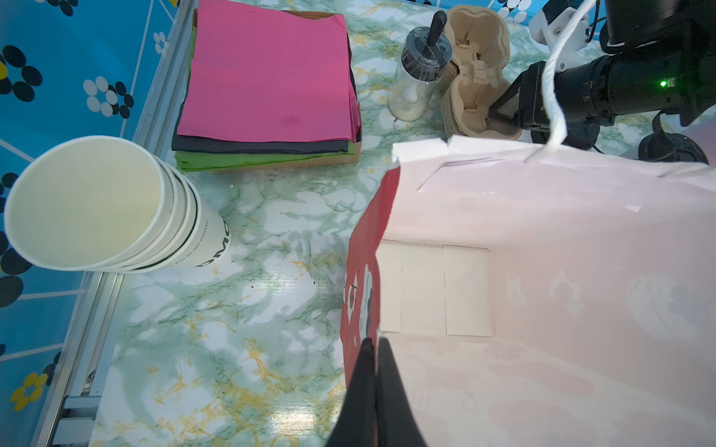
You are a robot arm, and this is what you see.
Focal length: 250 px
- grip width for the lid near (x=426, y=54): 0.064 m.
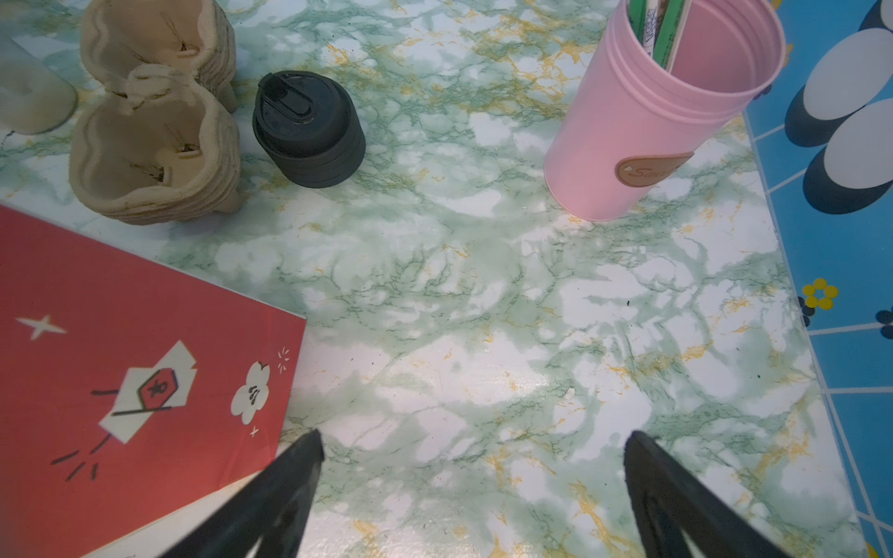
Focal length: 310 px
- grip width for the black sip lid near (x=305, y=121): 0.087 m.
